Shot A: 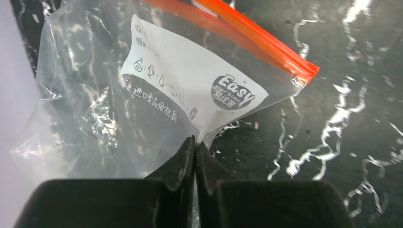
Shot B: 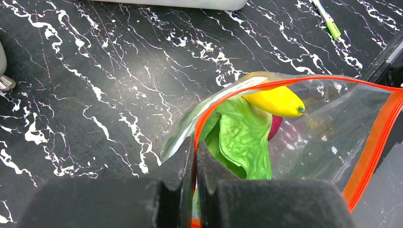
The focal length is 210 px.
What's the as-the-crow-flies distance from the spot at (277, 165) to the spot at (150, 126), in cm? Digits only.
24.6
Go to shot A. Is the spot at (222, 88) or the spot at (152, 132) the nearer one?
spot at (222, 88)
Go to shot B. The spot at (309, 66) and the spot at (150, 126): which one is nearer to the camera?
spot at (150, 126)
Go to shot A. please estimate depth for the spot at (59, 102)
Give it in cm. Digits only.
27.0
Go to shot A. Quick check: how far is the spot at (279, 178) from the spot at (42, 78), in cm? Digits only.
33.2
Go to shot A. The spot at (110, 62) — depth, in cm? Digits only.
23.7
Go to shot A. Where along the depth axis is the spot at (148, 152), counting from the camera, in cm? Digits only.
25.4
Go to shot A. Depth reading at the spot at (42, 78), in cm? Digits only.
27.6
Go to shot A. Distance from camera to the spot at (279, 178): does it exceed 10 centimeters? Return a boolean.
true
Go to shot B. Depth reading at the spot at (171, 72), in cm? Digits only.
40.0
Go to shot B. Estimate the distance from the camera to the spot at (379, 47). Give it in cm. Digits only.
47.2
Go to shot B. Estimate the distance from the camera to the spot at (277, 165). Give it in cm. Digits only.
38.1
